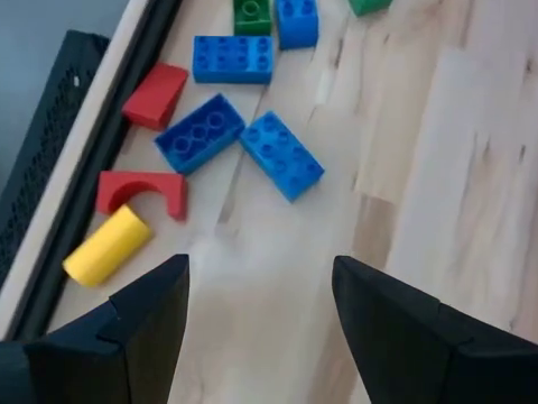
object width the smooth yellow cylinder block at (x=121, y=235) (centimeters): 2.9
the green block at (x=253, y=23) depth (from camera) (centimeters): 29.0
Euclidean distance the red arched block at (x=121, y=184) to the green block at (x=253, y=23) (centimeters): 16.6
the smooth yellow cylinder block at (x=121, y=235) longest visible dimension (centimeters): 6.1
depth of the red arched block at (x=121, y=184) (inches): 10.2
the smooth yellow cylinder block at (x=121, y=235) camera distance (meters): 0.256
